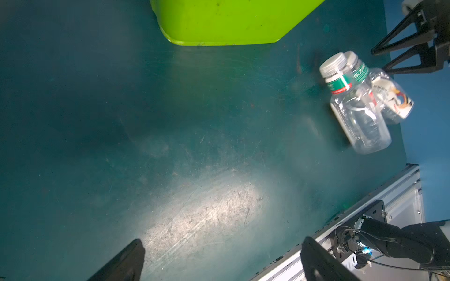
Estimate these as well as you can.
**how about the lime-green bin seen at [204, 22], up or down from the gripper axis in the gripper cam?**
up

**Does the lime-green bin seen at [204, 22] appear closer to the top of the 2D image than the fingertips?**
yes

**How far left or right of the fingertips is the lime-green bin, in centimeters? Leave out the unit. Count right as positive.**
-1.9

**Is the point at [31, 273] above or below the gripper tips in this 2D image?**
below

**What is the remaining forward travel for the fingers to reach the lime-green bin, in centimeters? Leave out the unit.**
17.6

